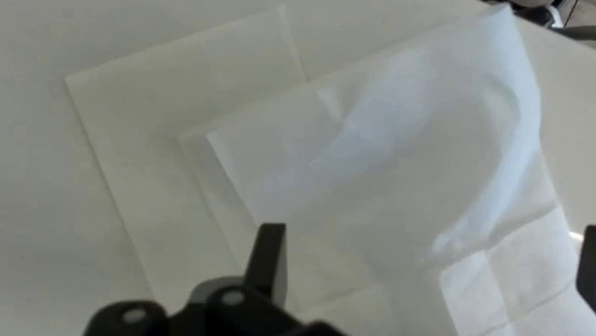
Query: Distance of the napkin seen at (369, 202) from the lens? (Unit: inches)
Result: 8.0 inches
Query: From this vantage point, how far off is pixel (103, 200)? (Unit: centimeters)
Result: 20.7 centimeters
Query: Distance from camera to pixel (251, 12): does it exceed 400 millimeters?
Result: no
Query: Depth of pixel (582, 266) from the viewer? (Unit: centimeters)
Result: 15.5 centimeters
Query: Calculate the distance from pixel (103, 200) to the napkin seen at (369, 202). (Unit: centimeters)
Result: 9.9 centimeters
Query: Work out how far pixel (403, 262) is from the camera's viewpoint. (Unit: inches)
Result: 8.1 inches
